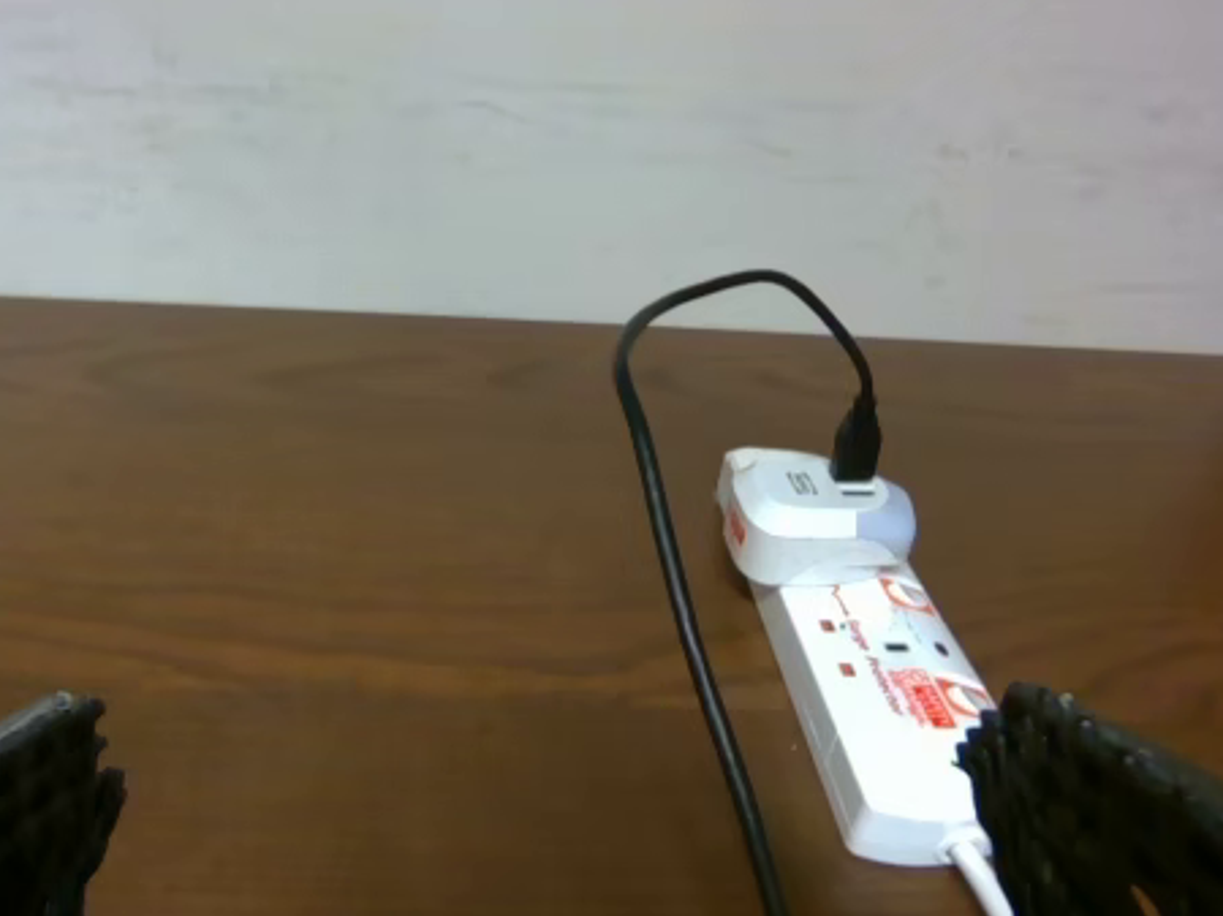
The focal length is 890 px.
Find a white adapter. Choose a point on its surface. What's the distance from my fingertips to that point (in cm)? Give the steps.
Where the fingertips would meet: at (520, 779), depth: about 9.5 cm
White adapter: at (890, 694), depth: about 29.5 cm
Ahead = object depth - fingertip depth = 29.5 - 9.5 = 20.0 cm
Right of the fingertips: about 12.4 cm
Down from the fingertips: about 4.6 cm
Straight-line distance = sqrt(ahead^2 + right^2 + down^2) = sqrt(20.0^2 + 12.4^2 + 4.6^2) = 24.0 cm
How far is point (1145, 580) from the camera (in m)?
0.404
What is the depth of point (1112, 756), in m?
0.074
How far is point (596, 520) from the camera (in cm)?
41.4
